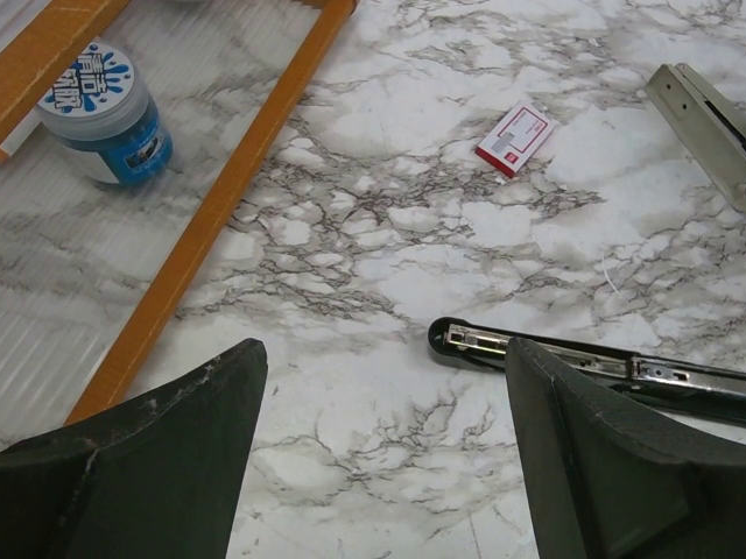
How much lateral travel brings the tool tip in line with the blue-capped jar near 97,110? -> Left 0.177 meters.
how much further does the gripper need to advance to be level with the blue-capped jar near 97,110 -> 0.188 meters.
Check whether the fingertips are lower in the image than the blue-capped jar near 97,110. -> Yes.
